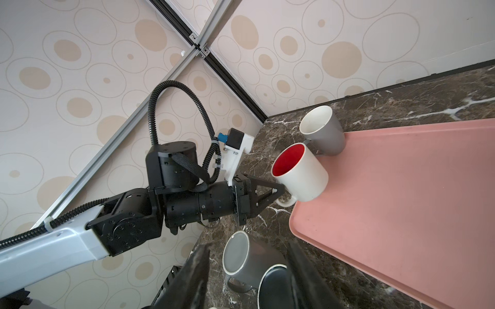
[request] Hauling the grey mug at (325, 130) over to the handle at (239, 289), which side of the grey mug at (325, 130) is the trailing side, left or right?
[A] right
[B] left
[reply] [A] right
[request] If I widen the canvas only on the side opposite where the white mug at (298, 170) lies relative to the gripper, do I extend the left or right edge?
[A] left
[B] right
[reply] [A] left
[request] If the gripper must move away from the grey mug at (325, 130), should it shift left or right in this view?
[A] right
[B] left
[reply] [B] left
